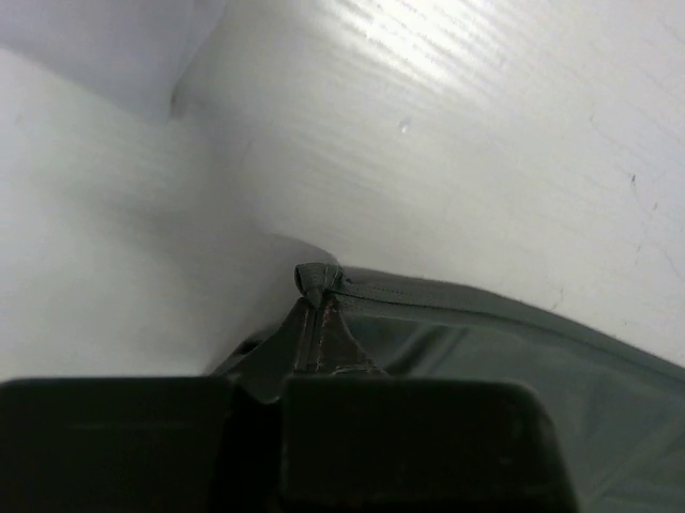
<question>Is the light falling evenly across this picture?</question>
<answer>No, there is a bright glare at the top right and the area around the gripper is much darker.</answer>
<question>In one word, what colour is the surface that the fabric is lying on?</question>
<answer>White</answer>
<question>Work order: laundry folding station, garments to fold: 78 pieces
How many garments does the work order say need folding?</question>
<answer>The work order says 78 pieces need folding.</answer>
<question>Quick one: depth of point 105,238 (millimeters)? Leave out the unit.</question>
<answer>138</answer>
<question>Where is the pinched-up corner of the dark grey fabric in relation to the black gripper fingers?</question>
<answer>Just beyond their tips</answer>
<question>What depth would a depth sensor at the camera report for the point at 514,353 (millimeters)? Leave out the unit.</question>
<answer>187</answer>
